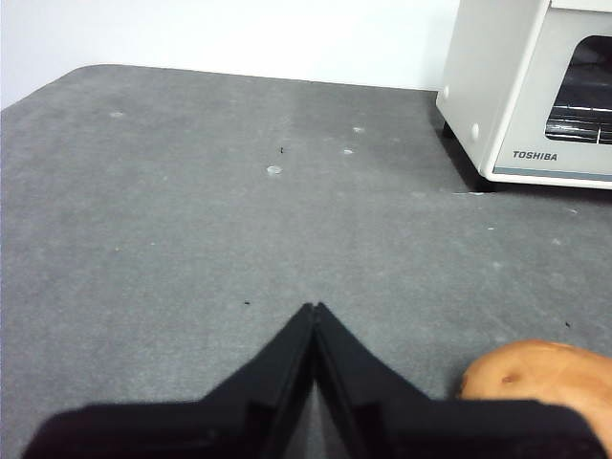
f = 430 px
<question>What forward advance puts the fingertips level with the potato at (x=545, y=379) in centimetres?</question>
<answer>5.4</answer>
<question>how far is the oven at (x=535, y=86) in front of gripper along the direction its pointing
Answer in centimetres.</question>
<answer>27.7</answer>
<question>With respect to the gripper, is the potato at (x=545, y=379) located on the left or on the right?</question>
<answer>right</answer>
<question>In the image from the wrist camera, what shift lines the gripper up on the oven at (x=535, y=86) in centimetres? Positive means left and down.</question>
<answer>-18.4, -5.6</answer>
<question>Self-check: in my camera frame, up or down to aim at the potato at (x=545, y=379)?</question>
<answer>down</answer>
